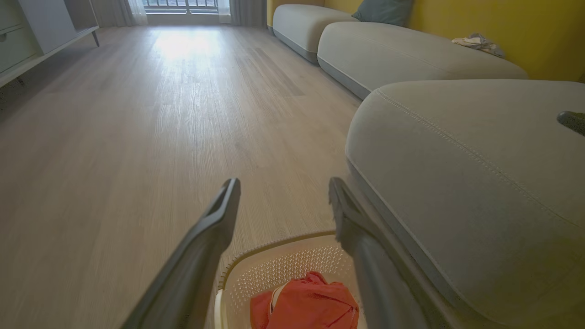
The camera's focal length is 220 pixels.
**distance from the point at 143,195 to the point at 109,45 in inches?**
81.4 inches

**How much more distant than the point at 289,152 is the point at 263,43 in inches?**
55.6 inches

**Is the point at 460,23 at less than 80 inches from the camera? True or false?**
True

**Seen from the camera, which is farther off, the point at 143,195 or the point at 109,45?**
The point at 109,45

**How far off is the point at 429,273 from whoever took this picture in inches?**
19.1 inches

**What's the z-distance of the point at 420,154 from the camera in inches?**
18.4 inches

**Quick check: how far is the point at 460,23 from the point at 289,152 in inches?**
48.9 inches

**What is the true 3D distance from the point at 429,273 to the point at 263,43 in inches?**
94.7 inches

